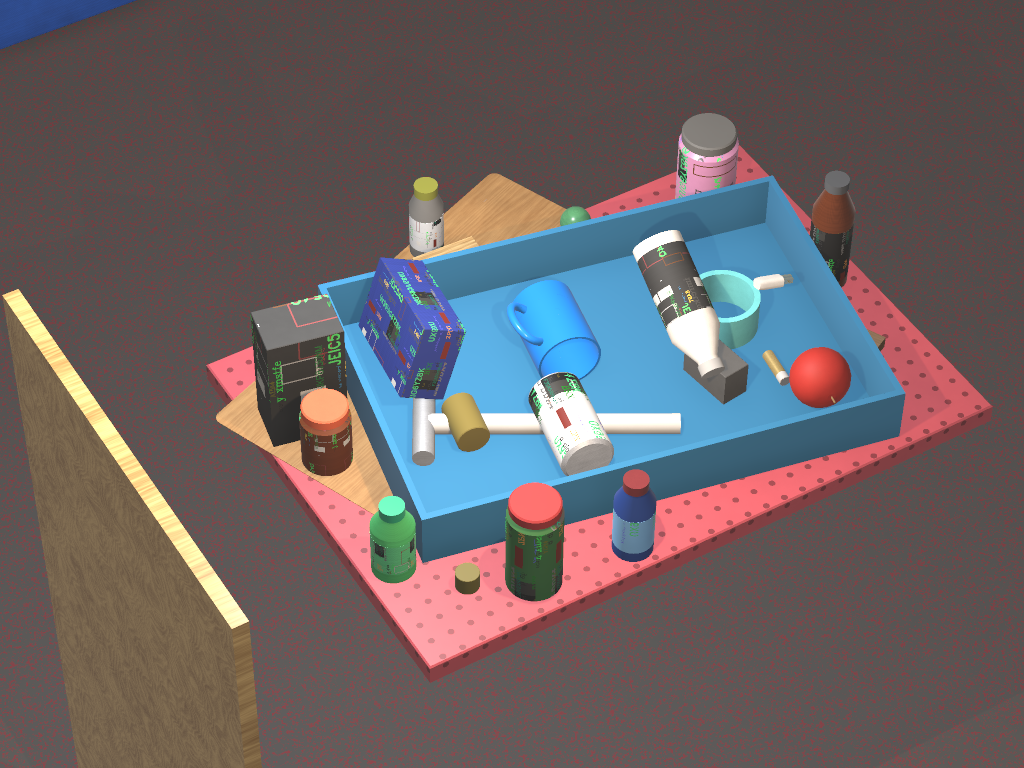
How far away does the bottle at [834, 224] sit from the point where this was shot? [m] Format: JSON
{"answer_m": 3.72}

What's the z-distance of the box at [411, 328] from the camera? [m] Format: JSON
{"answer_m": 3.58}

how far away is the plug at [772, 281] from the camera in this shot
[m] Format: JSON
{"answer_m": 3.73}

Estimate how far from the lens the jar at [326, 432] is. [m] Format: JSON
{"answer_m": 3.52}

Okay, point [1, 212] versus point [171, 716]: which one's closer to the camera? Format: JSON
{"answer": "point [171, 716]"}

Is point [934, 454] located more distant from the camera compared to point [390, 304]? Format: JSON
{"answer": true}

I'd like the distance from the camera to point [431, 279]. [m] Format: JSON
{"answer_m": 3.66}

Estimate how far the plug at [772, 281] lies from the jar at [326, 432] in the physical scene. [m] Format: JSON
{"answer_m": 0.60}

